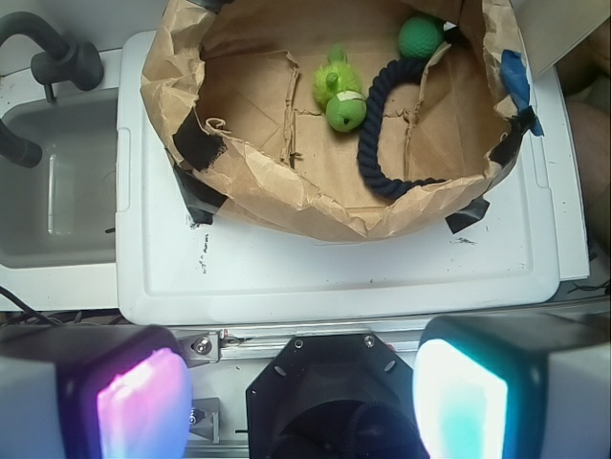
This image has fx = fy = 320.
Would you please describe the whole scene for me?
An open brown paper bag with dark tape on it holds a green toy, a green ball and a dark blue rope. It sits on a white plastic surface next to a grey sink with a dark faucet. Two glowing gripper fingers, one pinkish-purple and one cyan, show at the bottom of the view.
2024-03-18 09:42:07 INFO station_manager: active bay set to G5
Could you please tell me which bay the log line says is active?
The log line says the active bay is G5.
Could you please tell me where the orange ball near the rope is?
The ball near the rope is actually green, and it is at the top of the paper bag's opening.
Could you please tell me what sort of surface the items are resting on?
They are resting on a white plastic surface with rounded corners that looks like a lid.
How far is the grey sink at 56,182 from where the picture was taken? No need to be exact.
It's 38 centimetres away.
